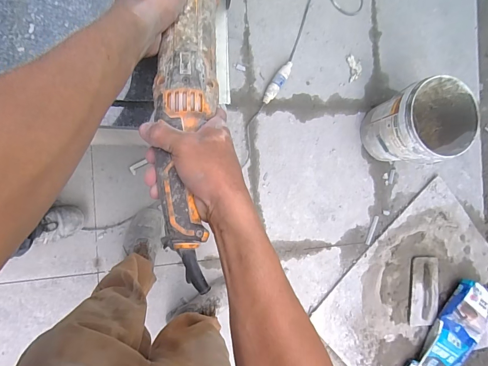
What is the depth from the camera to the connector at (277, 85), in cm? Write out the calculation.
Edges: (291, 61), (263, 103)
Physical size across the view ≈ 19.7 cm
Size in the image = sqrt((291 - 263)^2 + (103 - 61)^2) = 50 px
Focal length ≈ 310 px
Depth = focal length * physical size / size in the image = 310 * 19.7 / 50 = 122.1 cm
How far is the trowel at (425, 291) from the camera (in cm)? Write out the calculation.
Edges: (426, 256), (423, 326)
Physical size across the view ≈ 31.4 cm
Size in the image = sqrt((426 - 423)^2 + (326 - 256)^2) = 70 px
Depth = focal length * physical size / size in the image = 310 * 31.4 / 70 = 139.1 cm
